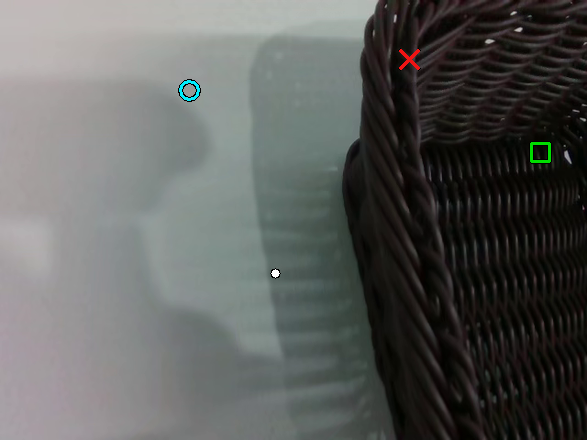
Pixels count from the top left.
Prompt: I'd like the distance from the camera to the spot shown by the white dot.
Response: About 24.2cm.

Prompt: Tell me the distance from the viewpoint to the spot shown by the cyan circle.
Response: About 24.8cm.

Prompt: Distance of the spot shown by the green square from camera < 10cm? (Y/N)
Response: N.

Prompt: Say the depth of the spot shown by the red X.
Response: About 16.8cm.

